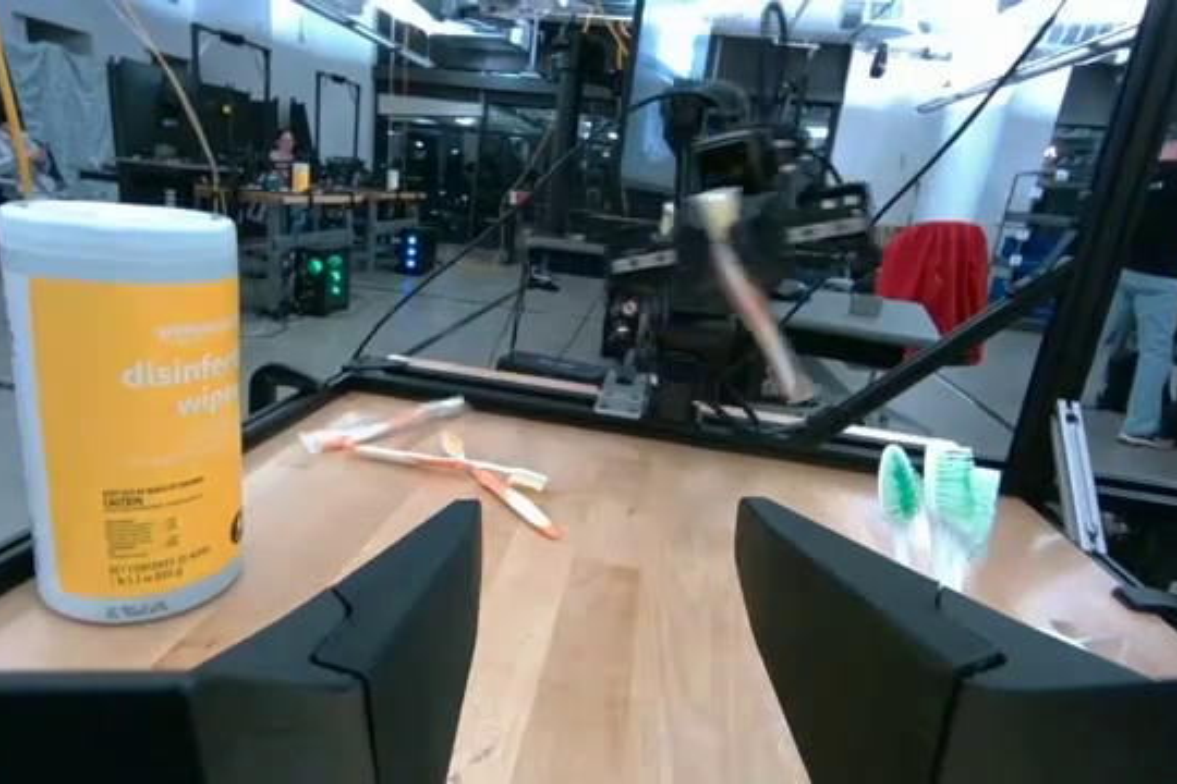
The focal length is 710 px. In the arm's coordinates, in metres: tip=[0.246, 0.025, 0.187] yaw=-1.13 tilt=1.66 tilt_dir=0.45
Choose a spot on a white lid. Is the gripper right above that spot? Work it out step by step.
White lid: pixel (51, 229)
Spot straight below the gripper: below the image
Offset right in the image ≈ -0.233 m
Offset up in the image ≈ 0.221 m
Image right, in the arm's axes = (cos(yaw), sin(yaw)) = (cos(-1.13), sin(-1.13)) = (0.427, -0.904)
Image up, in the arm's axes = (-sin(yaw), cos(yaw)) = (0.904, 0.427)
Move = offset right × image right + offset up × image up = -0.233 × (0.427, -0.904) + 0.221 × (0.904, 0.427) = (0.100, 0.305) m
Goal = tip + move = (0.246, 0.025) + (0.100, 0.305) = (0.346, 0.330) m
Length of the move = √(0.100² + 0.305²) = 0.321 m
Lined up (within 0.02 m)? 0.321 ≥ 0.02, so no
